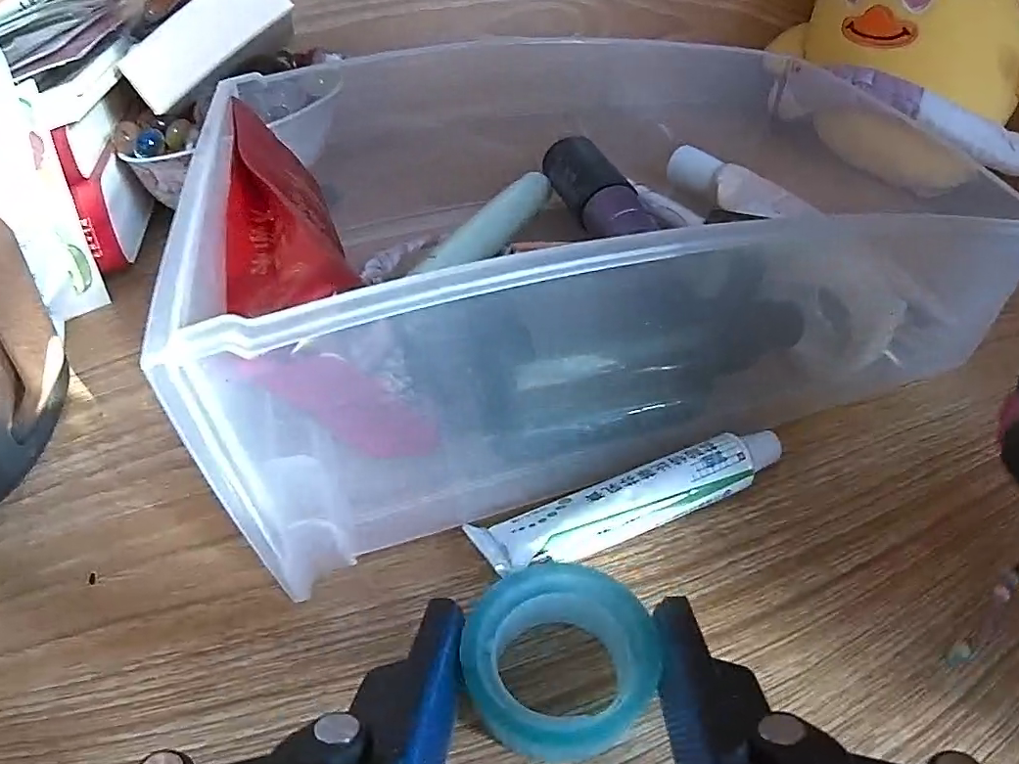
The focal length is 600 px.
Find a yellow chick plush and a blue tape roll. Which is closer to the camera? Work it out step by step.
Yellow chick plush: pixel (916, 19), depth ≈ 21.6 cm
Blue tape roll: pixel (579, 598), depth ≈ 12.0 cm
Depths: 12.0 < 21.6
Answer: blue tape roll
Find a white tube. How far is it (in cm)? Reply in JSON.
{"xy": [628, 505], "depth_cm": 13.9}
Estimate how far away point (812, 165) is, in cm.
25.0
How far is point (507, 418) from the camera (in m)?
0.120
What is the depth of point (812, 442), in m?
0.173
